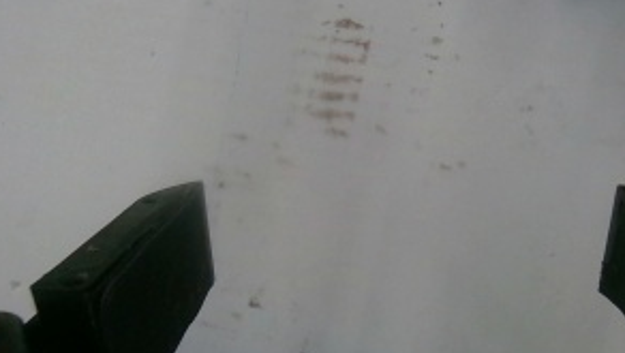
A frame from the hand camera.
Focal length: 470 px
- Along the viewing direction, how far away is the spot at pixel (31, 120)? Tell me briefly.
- Depth: 31.4 centimeters.
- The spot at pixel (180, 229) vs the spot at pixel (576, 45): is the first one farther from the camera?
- No.
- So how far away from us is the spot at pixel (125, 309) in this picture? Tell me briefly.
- Estimated at 6.9 centimeters.
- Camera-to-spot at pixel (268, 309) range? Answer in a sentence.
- That's 29.2 centimeters.
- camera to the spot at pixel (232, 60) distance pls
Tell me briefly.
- Estimated at 29.3 centimeters.
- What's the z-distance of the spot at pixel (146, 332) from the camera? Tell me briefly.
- Somewhere near 7.5 centimeters.
